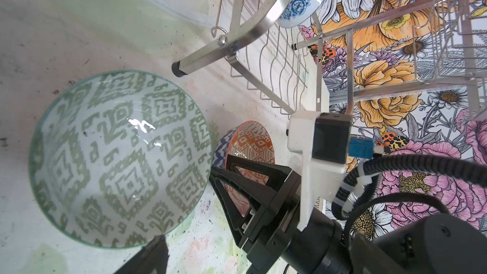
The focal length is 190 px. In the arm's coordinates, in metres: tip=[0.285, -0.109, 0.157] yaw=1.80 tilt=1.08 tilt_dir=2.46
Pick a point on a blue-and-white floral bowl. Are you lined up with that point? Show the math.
Blue-and-white floral bowl: at (303, 9)
Where the gripper would land if lowered vertically: (144, 214)
Offset right in the image ≈ 0.171 m
Offset up in the image ≈ 0.253 m
Image right, in the arm's axes = (cos(yaw), sin(yaw)) = (cos(1.80), sin(1.80)) = (-0.227, 0.974)
Image up, in the arm's axes = (-sin(yaw), cos(yaw)) = (-0.974, -0.227)
Move = offset right · image right + offset up · image up = 0.171 · (-0.227, 0.974) + 0.253 · (-0.974, -0.227) = (-0.285, 0.109) m
Target = tip + move = (0.285, -0.109) + (-0.285, 0.109) = (0.000, 0.000) m
Distance to move = √((-0.285)² + 0.109²) = 0.305 m
Lined up (within 0.02 m)? 0.305 ≥ 0.02, so no
